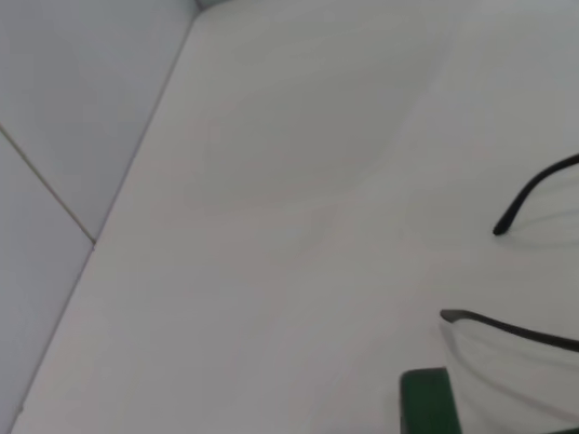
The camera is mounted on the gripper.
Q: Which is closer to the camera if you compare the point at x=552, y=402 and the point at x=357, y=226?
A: point at x=552, y=402
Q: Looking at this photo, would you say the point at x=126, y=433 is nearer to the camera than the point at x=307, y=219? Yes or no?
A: yes
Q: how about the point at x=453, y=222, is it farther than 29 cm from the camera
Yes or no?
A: yes
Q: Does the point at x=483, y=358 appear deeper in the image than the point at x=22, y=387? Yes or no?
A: no
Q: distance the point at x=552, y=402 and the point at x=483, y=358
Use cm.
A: 3.6
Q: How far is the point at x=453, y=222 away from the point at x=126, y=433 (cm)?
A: 21.5
